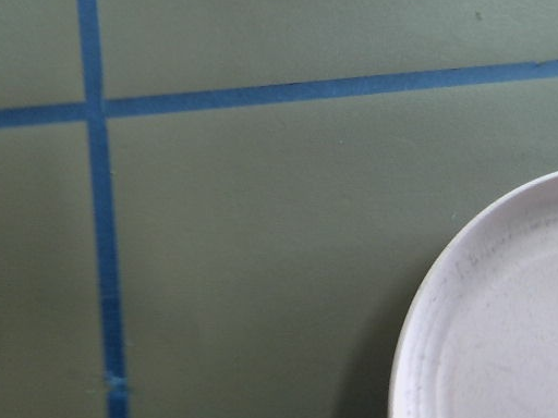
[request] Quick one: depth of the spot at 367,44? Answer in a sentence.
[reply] That's 27.1 cm.
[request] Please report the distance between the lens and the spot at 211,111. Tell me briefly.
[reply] Roughly 26.1 cm from the viewpoint.
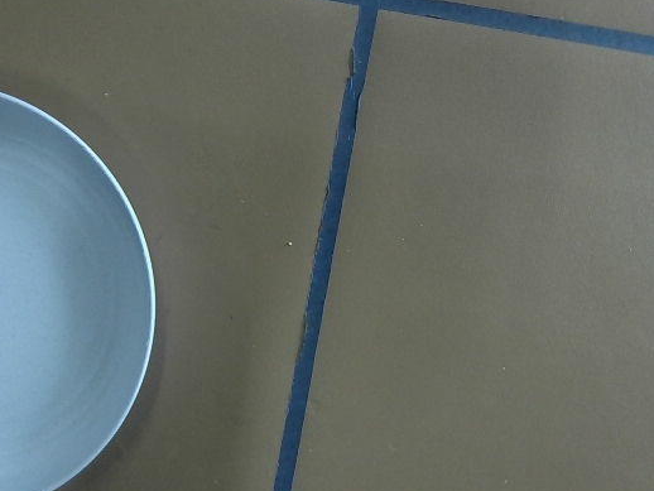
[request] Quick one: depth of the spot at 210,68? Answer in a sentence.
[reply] That's 31.9 cm.
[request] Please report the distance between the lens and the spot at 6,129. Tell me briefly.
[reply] Roughly 30.6 cm from the viewpoint.
